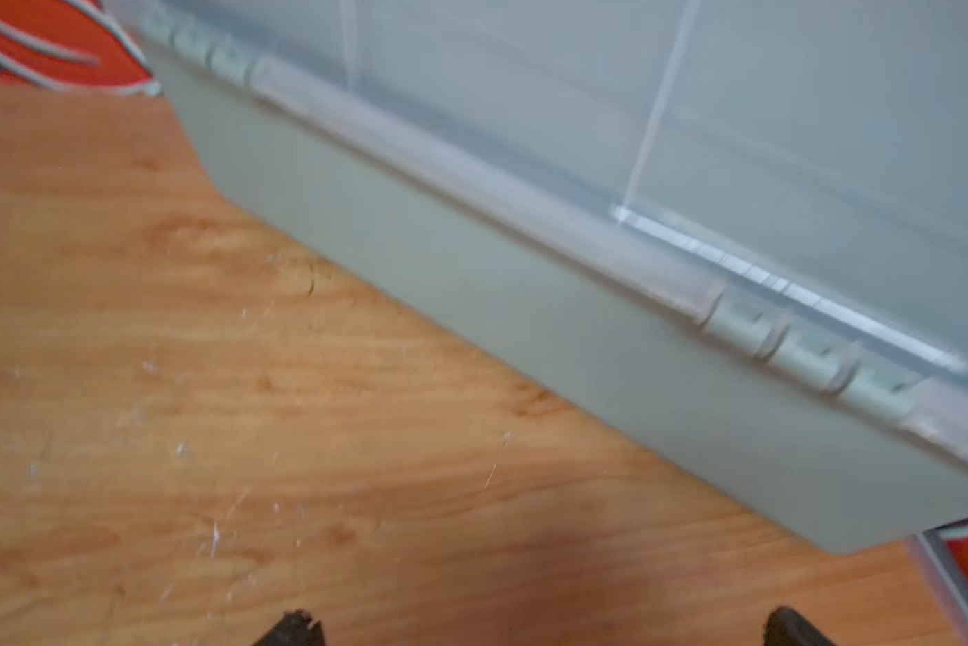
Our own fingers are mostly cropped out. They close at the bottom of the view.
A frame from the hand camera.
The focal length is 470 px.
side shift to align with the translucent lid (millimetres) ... 90 right
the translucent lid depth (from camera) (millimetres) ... 110
